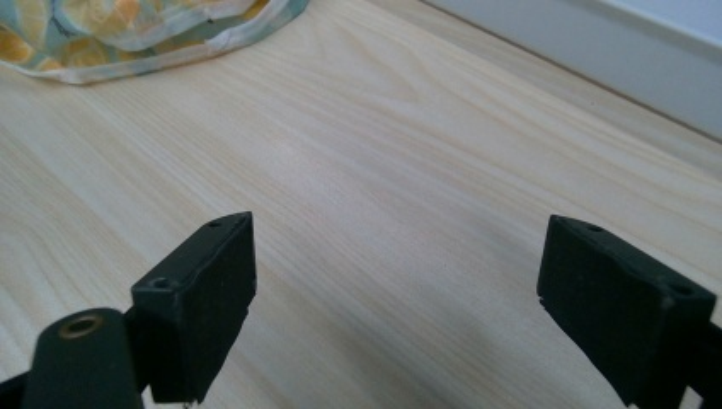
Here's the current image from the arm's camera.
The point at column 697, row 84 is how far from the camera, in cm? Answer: 14.5 centimeters.
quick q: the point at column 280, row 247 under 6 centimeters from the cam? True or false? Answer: False.
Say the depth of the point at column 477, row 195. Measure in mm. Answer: 148 millimeters.
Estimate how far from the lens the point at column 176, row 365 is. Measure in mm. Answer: 64 millimeters.
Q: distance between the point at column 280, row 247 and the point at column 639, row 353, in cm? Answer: 11.2 centimeters.
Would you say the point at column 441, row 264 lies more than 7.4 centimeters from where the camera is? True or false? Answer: True.
